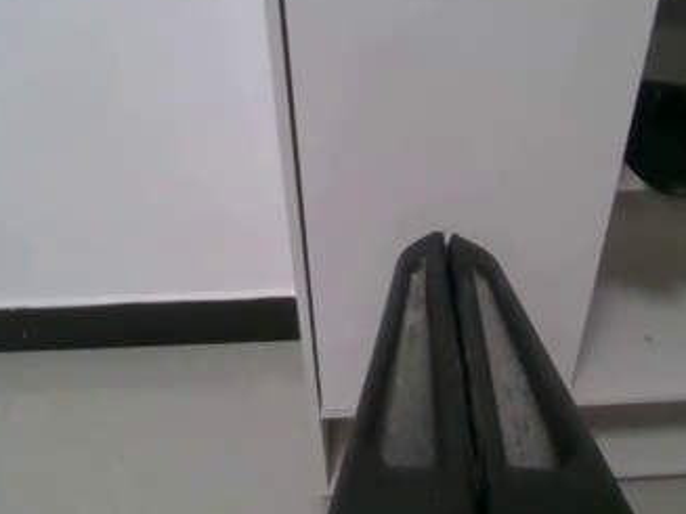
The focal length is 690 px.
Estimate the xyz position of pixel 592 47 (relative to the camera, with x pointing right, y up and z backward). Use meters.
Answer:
(0.157, 0.132, -0.429)

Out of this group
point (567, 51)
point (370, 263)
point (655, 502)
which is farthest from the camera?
point (655, 502)

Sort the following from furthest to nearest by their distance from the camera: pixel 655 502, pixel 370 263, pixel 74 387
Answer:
pixel 74 387
pixel 655 502
pixel 370 263

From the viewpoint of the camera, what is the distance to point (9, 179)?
29.57 inches

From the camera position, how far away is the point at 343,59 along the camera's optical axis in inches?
16.89

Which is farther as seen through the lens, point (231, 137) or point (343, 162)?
point (231, 137)

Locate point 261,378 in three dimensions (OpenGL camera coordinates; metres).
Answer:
(-0.097, -0.145, -0.817)

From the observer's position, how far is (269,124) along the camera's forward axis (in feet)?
2.356

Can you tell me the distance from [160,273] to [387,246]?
0.394 metres

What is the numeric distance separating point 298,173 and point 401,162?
7.0 centimetres

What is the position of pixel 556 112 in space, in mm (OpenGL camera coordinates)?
(142, 96, -453)

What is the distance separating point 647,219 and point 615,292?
115 millimetres

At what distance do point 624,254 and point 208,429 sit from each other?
0.507 m

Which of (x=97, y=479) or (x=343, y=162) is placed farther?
(x=97, y=479)

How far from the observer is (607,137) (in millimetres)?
464

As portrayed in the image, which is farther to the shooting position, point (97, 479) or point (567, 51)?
point (97, 479)

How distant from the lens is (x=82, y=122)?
71.9 centimetres

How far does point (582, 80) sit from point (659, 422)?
1.499ft

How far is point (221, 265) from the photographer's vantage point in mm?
813

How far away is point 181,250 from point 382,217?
1.222 ft

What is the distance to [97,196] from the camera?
2.504 ft

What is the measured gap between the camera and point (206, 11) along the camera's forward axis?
66.3 centimetres

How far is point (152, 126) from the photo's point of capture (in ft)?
2.369
